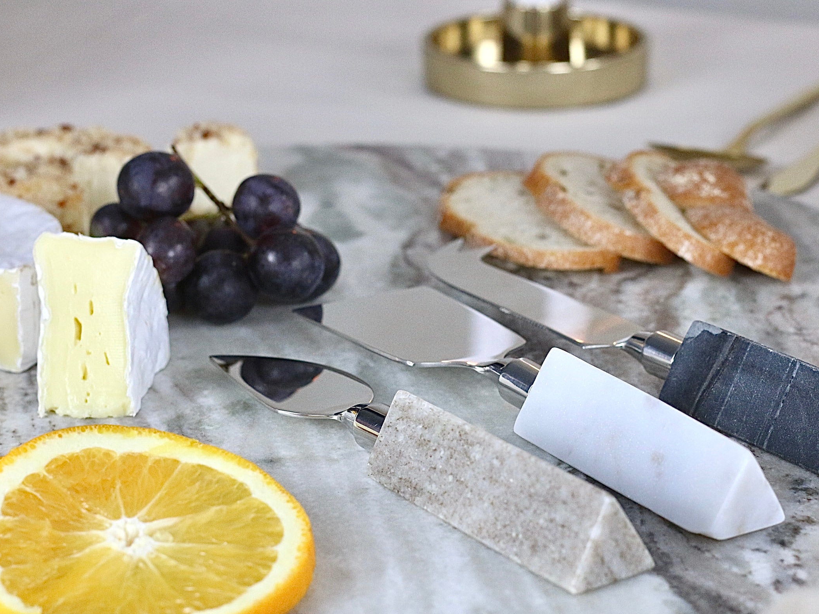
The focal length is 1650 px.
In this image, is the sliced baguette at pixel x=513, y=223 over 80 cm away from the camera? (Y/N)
N.
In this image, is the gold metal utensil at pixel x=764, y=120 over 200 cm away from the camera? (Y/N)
N.
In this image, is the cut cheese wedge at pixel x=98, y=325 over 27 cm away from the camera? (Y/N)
Y.
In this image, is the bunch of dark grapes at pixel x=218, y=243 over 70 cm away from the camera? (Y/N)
N.
